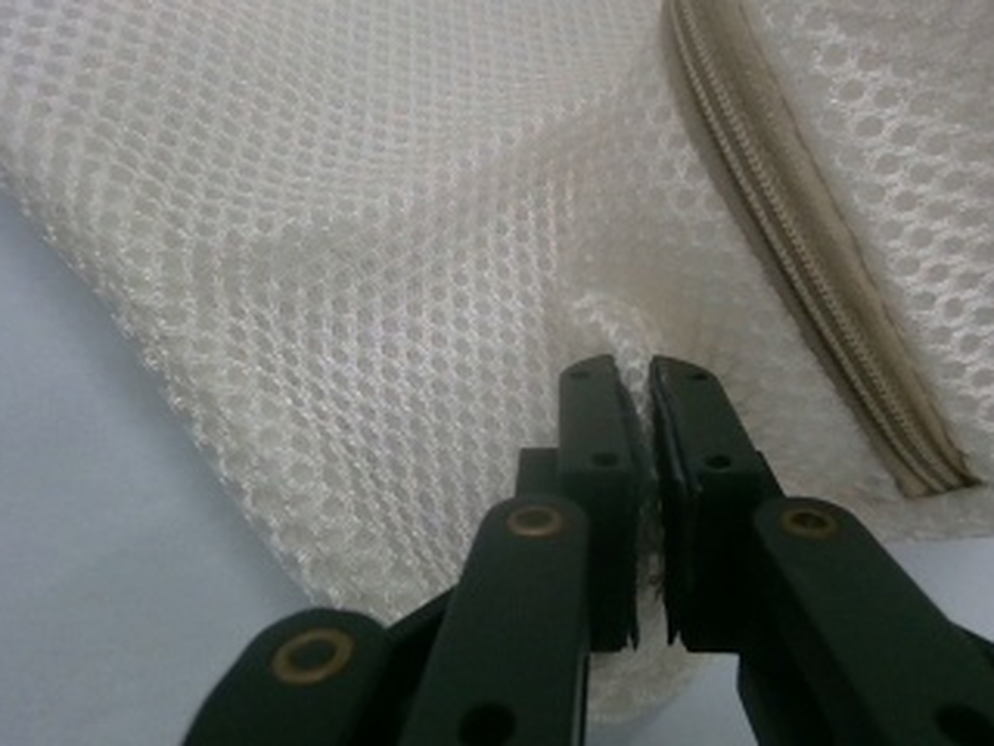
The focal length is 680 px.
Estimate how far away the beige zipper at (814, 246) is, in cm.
9.4
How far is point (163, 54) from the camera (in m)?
0.13
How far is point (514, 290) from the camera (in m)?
0.13
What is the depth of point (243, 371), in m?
0.12
